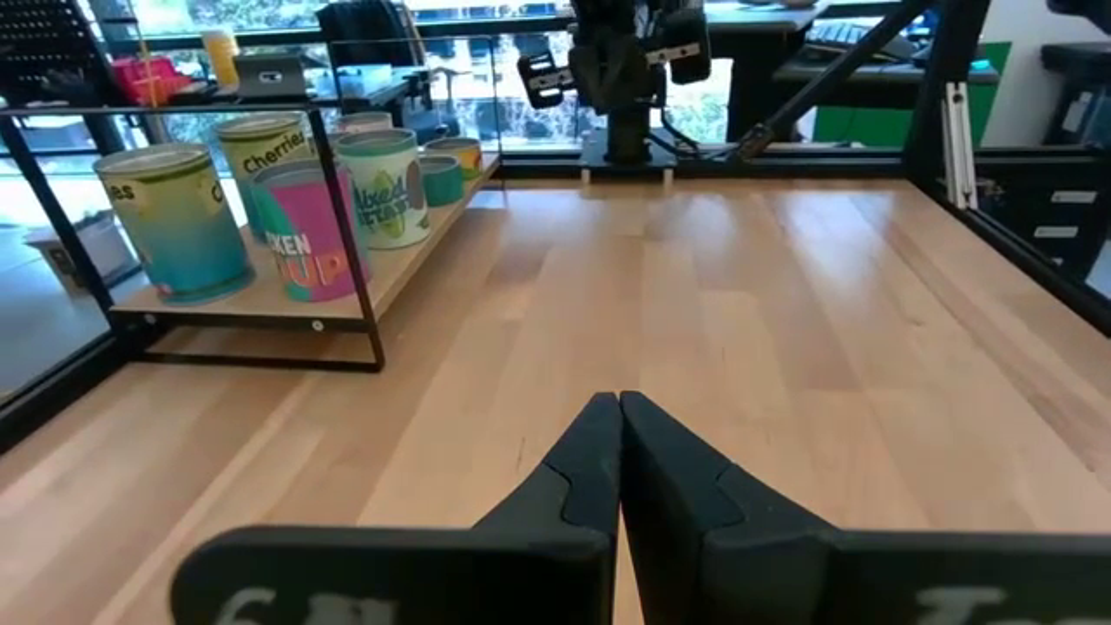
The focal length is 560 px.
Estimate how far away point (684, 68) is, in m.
0.53
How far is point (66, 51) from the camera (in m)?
1.78
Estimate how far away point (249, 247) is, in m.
0.44
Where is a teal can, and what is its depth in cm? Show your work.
Pixel: (160, 179)
Edge pixels: (146, 148), (206, 300)
Span in pixels = sqrt((206 - 146)^2 + (300 - 148)^2) = 163 px
Actual span ≈ 10.8 cm
Depth = focal length * actual span / span in pixels = 560 * 10.8 / 163 = 37.1 cm
